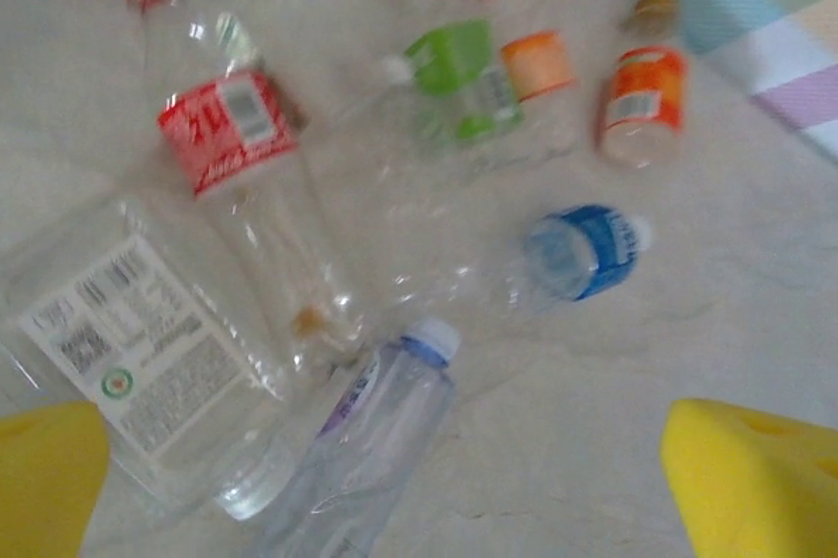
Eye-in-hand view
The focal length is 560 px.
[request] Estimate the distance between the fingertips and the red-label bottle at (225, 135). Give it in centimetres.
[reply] roughly 20.5 centimetres
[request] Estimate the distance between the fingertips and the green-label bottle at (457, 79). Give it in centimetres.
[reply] roughly 28.7 centimetres
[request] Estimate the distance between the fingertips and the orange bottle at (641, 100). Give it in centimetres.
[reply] roughly 41.5 centimetres
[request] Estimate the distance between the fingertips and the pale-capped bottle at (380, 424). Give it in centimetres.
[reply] roughly 22.4 centimetres
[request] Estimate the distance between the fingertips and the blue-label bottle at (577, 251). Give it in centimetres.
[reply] roughly 30.7 centimetres
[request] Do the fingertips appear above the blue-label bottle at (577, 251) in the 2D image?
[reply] no
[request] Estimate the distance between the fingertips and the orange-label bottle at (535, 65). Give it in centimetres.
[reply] roughly 33.7 centimetres
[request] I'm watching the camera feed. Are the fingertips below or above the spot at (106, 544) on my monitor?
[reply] above
